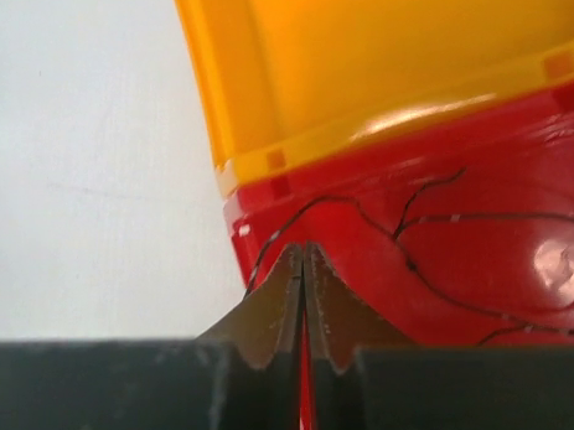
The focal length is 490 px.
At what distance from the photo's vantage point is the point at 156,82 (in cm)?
28.2

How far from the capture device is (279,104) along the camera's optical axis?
0.245m

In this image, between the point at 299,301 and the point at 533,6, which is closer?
the point at 299,301

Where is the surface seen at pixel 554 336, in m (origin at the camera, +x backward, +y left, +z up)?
(-0.196, -0.110, -0.050)

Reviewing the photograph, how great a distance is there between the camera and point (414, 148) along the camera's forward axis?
146 millimetres

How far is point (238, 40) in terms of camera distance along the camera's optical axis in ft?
0.758

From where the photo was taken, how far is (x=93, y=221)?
0.312 metres

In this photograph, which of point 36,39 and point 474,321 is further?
point 36,39

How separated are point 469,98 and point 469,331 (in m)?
0.117

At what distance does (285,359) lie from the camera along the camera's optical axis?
0.066 m

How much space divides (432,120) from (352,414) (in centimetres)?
12.0

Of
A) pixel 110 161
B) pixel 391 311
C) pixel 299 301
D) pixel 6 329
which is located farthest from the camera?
pixel 6 329

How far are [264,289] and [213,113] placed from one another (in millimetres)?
131

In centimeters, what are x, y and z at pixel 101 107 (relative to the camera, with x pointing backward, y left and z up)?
(-30.3, 11.6, 6.7)

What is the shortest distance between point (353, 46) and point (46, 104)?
21.6 centimetres

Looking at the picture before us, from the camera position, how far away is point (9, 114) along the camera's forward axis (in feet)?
1.121

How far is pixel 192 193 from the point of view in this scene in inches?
10.88

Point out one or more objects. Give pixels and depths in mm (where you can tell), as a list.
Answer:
- yellow open-top plastic bin [406,16]: 214 mm
- thin dark curly wire [505,217]
- red open-top plastic bin [455,146]: 141 mm
